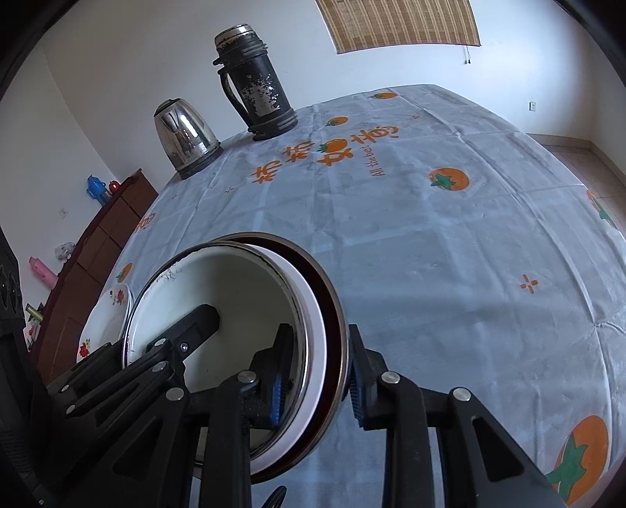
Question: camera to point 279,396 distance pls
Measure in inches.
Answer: 2.9in

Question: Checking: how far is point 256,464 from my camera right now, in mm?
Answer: 63mm

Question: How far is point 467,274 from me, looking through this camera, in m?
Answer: 0.176m

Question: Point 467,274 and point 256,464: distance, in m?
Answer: 0.200m

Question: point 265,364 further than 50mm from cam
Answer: yes

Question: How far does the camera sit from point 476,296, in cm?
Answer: 16.2cm

